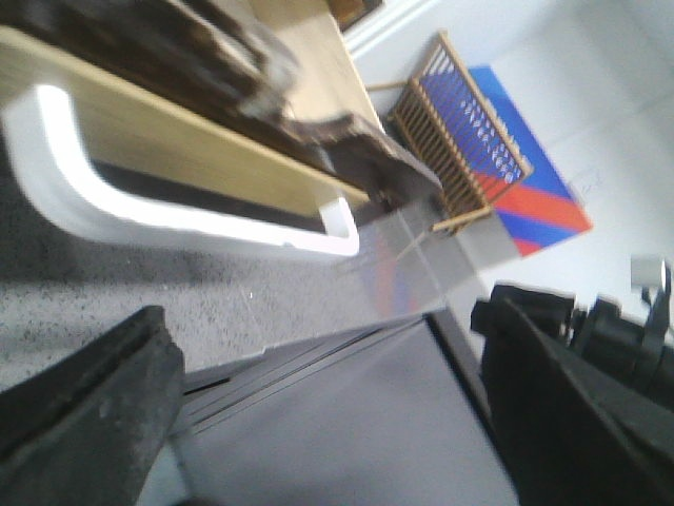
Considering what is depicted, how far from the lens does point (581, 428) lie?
3.05 inches

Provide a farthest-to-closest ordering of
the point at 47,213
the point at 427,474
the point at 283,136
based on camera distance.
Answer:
1. the point at 427,474
2. the point at 283,136
3. the point at 47,213

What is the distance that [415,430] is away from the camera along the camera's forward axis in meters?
0.92

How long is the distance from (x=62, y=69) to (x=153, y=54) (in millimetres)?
19

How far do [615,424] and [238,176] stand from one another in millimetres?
136

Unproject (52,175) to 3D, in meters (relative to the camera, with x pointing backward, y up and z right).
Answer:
(-0.105, 0.011, -0.057)

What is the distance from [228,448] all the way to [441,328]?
54.4cm

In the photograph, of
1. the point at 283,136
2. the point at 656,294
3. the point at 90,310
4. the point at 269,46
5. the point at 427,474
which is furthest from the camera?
the point at 427,474

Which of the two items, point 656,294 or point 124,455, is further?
point 656,294

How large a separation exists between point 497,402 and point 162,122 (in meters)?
0.10

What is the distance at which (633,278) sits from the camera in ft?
1.34

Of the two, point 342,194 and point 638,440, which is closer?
point 638,440

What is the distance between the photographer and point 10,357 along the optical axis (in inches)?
9.15

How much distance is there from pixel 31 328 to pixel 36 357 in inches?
0.58

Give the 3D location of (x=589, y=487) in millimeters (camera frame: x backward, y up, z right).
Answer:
(-76, -38, 37)

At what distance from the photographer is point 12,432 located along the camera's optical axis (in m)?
0.07

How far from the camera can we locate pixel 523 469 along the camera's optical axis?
9.6 centimetres

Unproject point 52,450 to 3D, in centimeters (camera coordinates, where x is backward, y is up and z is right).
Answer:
(-6.8, -2.9, -3.7)

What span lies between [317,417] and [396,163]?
2.784 ft

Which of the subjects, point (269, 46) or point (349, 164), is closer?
point (269, 46)

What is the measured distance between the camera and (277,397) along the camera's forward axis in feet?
3.38

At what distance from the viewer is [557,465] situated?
0.277 feet

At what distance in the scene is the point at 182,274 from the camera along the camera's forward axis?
0.36 meters
